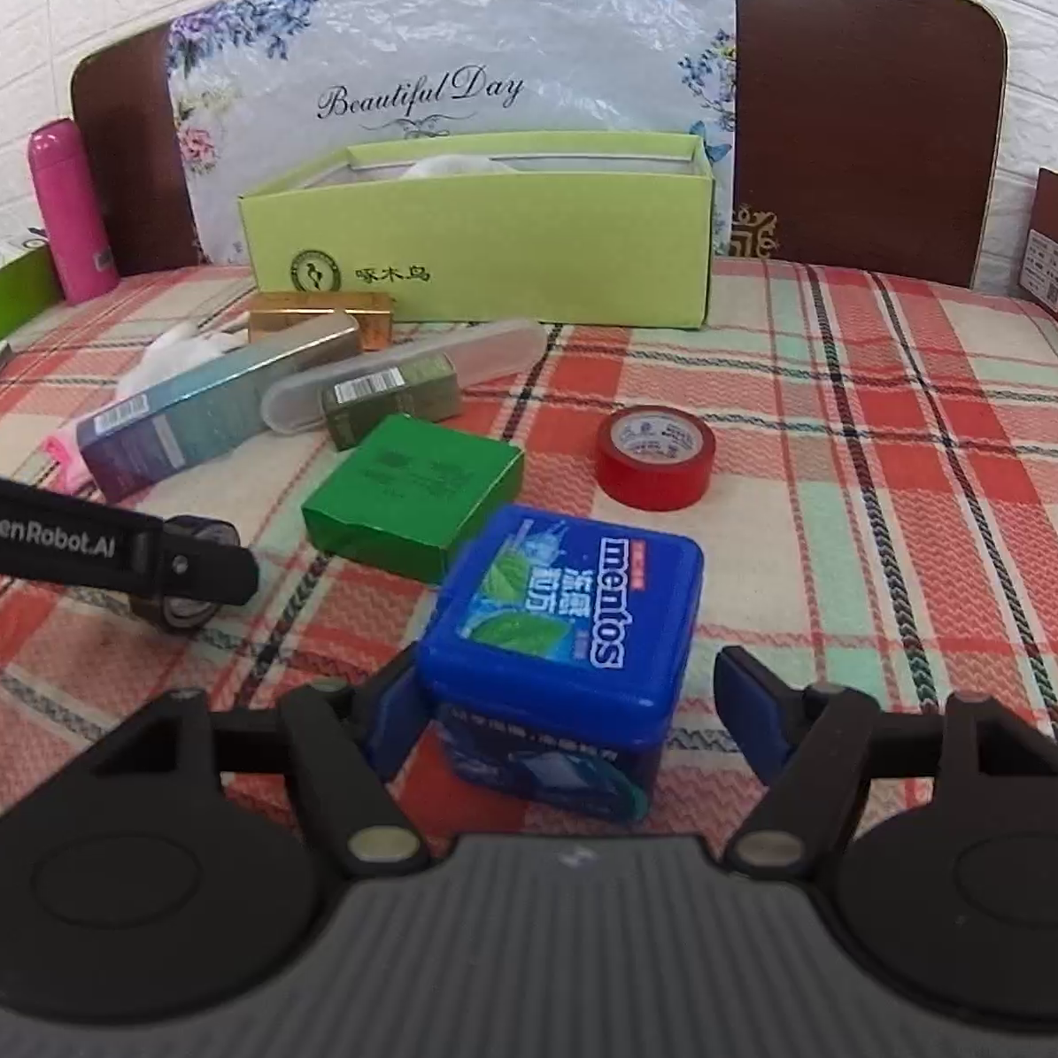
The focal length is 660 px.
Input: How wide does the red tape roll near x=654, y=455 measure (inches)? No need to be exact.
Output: Close to 2in.
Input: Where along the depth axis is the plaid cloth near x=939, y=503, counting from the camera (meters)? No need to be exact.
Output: Somewhere near 0.24m.
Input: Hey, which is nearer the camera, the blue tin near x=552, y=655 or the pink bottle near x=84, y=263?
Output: The blue tin is in front.
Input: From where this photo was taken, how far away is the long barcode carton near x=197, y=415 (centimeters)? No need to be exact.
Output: It's 26cm away.
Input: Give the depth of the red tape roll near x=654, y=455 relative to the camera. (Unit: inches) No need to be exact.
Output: It's about 10in away.
